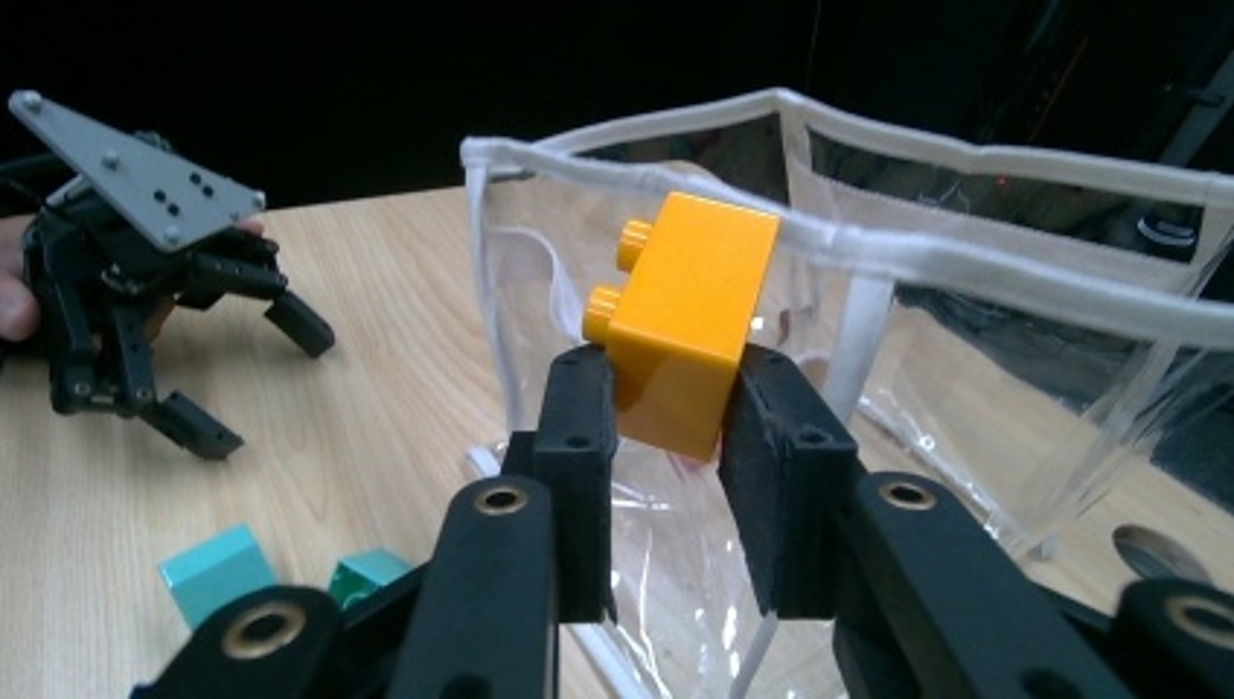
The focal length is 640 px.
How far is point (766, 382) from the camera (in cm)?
9.2
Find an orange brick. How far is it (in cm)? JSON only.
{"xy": [685, 313], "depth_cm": 10.3}
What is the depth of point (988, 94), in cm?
170.8
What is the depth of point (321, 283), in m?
0.443
